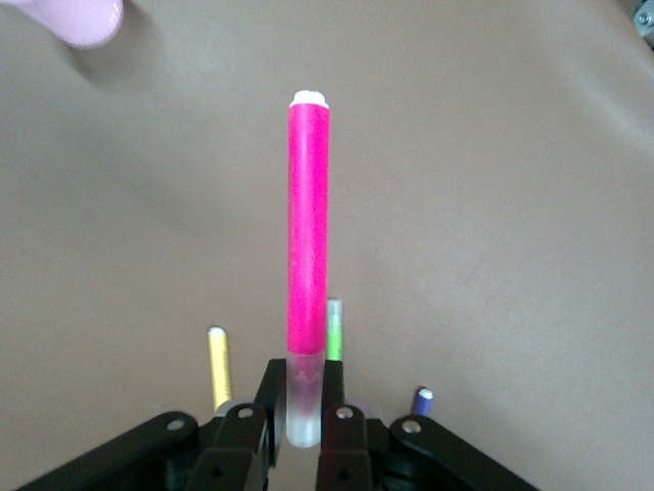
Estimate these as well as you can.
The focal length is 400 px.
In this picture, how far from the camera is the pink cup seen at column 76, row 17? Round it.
36 centimeters
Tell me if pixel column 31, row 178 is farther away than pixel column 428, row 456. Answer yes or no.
yes
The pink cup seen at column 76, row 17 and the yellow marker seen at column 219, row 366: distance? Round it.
36 centimeters
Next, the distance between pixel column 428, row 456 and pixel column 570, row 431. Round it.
47 centimeters
